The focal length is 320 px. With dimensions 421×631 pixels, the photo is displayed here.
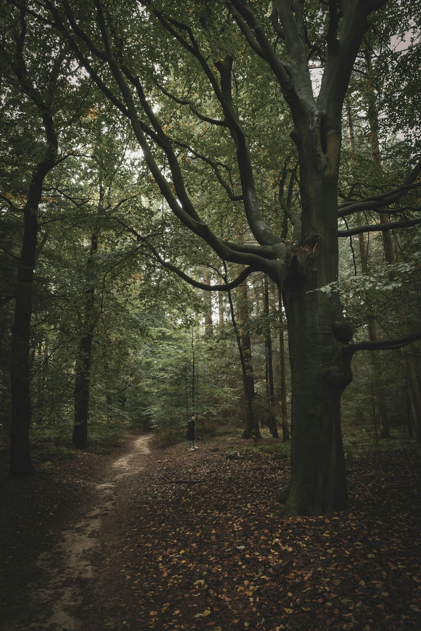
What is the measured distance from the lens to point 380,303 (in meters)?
6.00

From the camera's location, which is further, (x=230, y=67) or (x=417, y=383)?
(x=417, y=383)

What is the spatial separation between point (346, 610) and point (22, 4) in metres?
11.0

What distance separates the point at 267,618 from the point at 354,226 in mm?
9997

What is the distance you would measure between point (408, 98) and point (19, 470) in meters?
13.0

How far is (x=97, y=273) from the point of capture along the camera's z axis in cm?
797

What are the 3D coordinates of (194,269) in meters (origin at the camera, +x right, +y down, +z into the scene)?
(-0.75, -2.22, 15.33)

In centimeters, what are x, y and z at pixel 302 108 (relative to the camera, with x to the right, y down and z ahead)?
(155, -347, 537)

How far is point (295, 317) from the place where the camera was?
5.21 meters

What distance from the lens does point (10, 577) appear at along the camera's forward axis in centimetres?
443

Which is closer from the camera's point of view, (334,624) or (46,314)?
(334,624)

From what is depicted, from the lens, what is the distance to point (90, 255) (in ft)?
27.5

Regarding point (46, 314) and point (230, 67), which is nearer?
point (230, 67)

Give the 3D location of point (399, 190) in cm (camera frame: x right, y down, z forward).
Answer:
(325, -215, 552)

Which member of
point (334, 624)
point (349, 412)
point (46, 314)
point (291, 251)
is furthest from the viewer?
point (349, 412)

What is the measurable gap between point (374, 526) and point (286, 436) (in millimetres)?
8711

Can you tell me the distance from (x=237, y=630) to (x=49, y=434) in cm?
1286

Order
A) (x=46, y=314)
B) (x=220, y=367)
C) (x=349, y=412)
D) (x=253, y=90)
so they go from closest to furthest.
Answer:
(x=253, y=90)
(x=46, y=314)
(x=220, y=367)
(x=349, y=412)

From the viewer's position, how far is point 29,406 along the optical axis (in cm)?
870

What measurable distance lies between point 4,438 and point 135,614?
869 cm

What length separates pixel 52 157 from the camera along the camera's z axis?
8.73 meters

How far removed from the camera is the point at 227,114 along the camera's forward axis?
6.02 m

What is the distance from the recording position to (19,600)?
394 centimetres
